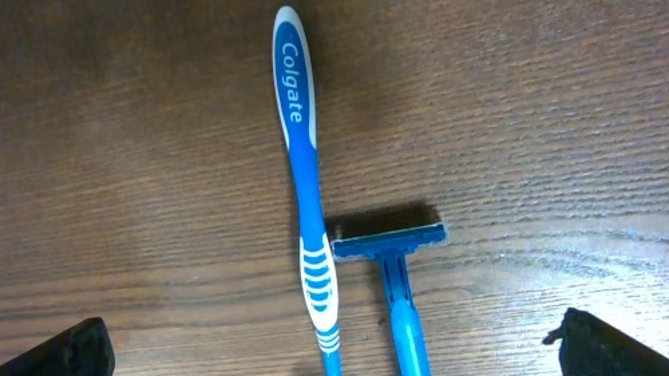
lens-to-pixel (163, 87) distance: 0.162 meters.
pixel (317, 355) z-depth: 0.183 meters.
pixel (470, 323) distance to camera: 0.171 meters.
pixel (163, 87) → pixel (135, 355) length: 0.122 meters.
pixel (135, 355) camera depth: 0.195 meters.
distance pixel (511, 283) to pixel (470, 323): 0.023 meters.
